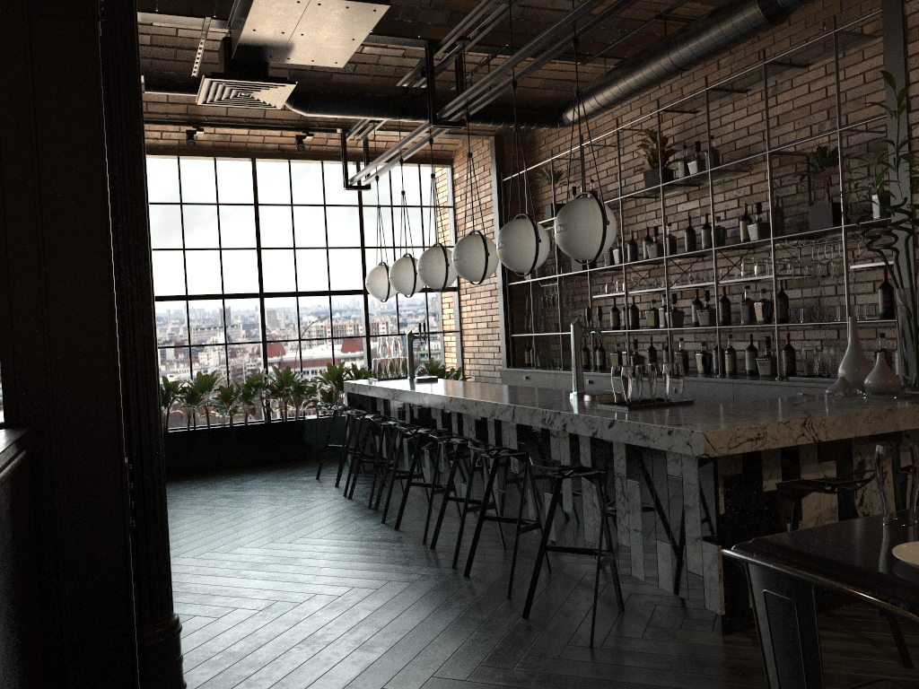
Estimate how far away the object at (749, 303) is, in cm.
570.8
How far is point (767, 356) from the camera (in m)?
5.476
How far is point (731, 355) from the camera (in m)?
5.857
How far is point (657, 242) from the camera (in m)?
6.553
